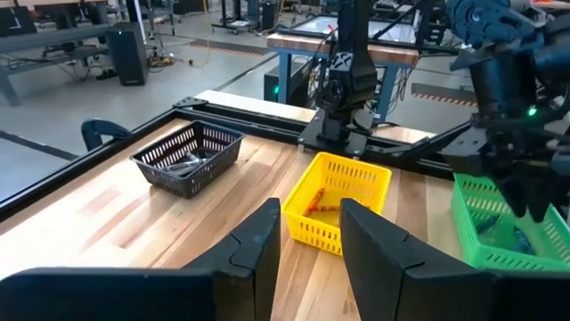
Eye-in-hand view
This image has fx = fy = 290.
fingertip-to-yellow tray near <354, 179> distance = 0.351 m
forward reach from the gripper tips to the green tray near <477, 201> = 0.291 m
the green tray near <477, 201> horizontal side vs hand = right
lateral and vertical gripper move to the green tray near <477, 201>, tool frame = right 0.277 m and down 0.146 m
